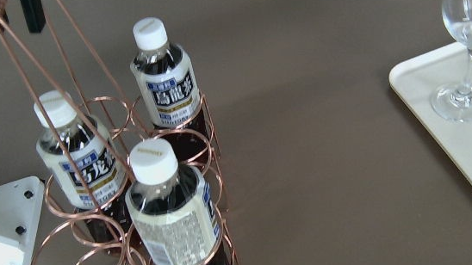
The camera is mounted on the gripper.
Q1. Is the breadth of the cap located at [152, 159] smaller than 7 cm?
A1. yep

